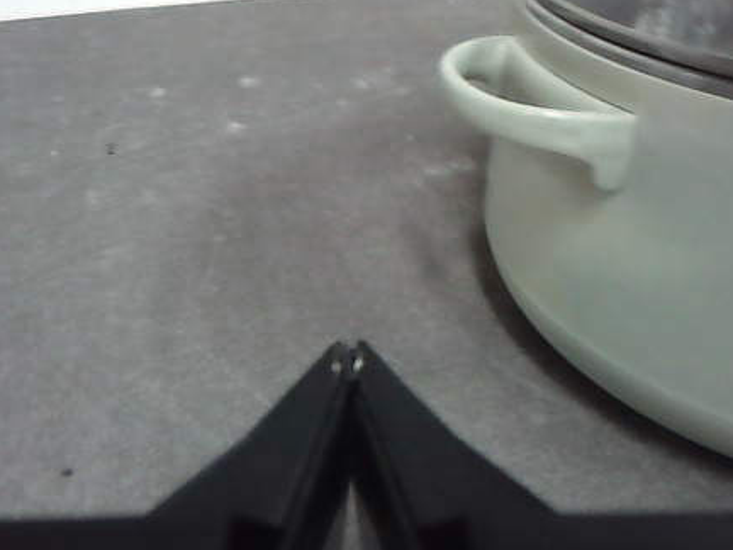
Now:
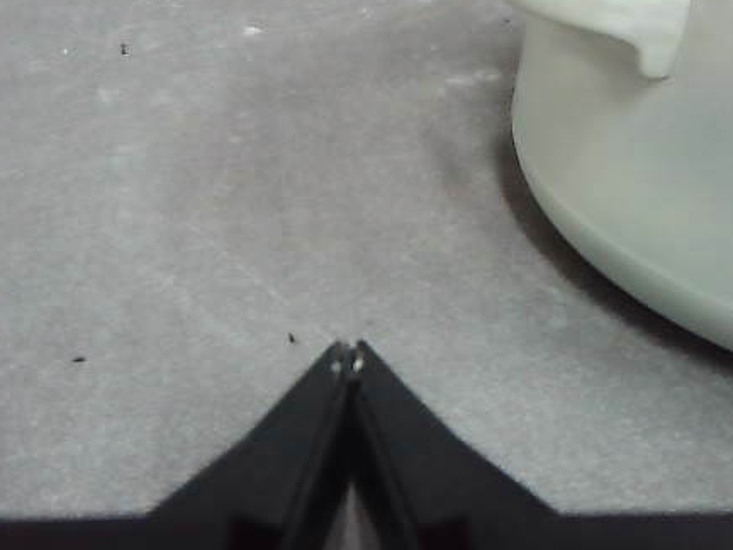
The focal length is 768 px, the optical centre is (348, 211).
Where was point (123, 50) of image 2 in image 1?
[109, 150]
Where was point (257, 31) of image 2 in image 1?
[240, 126]
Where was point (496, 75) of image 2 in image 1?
[470, 165]
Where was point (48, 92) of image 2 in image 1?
[37, 195]
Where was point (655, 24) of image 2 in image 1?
[605, 143]
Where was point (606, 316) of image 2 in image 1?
[583, 410]
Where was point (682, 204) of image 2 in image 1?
[645, 306]
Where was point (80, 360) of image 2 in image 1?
[68, 473]
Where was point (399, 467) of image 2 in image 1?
on the gripper
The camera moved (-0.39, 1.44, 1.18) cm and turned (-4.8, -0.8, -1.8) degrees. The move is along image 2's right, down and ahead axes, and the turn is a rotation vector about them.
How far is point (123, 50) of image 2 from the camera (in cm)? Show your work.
Match in image 1: (109, 150)
Lens distortion: small
Corrected for the turn = (109, 150) rotated by (4.8, 0.8, 1.8) degrees = (121, 78)
Parallax in y = 78 - 50 = 28 px
Pixels from centre = 78 - 211 = -133 px
Depth = (focal length * move down - pixels from centre * move ahead) / parallax = (768 * 1.44 - (-133) * 1.18) / 28 = (1105.92 - (-156.94)) / 28 = 1262.86 / 28 = 45.1 cm
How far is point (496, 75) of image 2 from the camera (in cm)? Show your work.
Match in image 1: (470, 165)
Lens distortion: small
Corrected for the turn = (470, 165) rotated by (4.8, 0.8, 1.8) degrees = (485, 104)
Parallax in y = 104 - 75 = 29 px
Pixels from centre = 104 - 211 = -107 px
Depth = (focal length * move down - pixels from centre * move ahead) / parallax = (768 * 1.44 - (-107) * 1.18) / 29 = (1105.92 - (-126.26)) / 29 = 1232.18 / 29 = 42.5 cm
